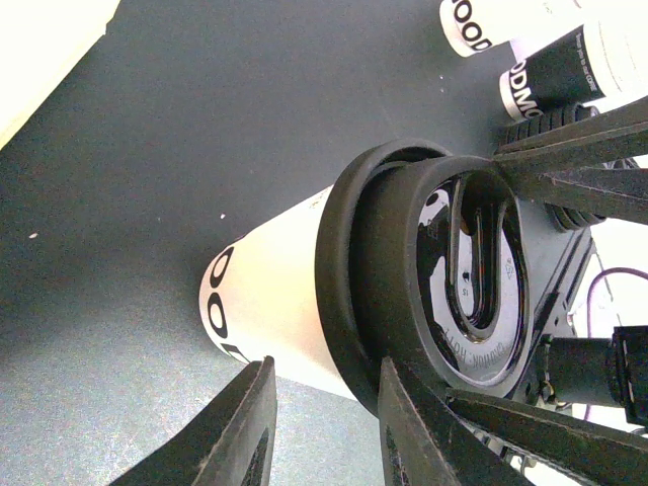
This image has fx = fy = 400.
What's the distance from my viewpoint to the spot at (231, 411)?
Approximately 67 millimeters.
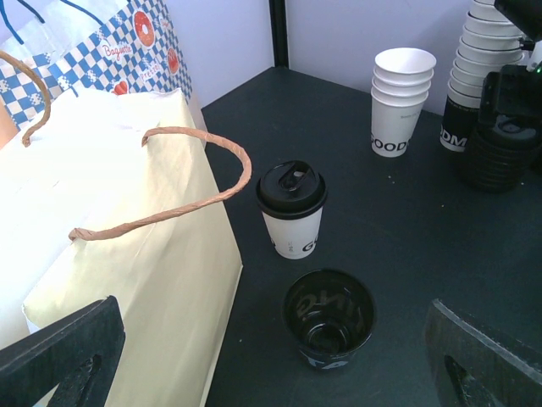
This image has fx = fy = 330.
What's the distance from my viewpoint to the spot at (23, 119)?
Approximately 361 millimeters.
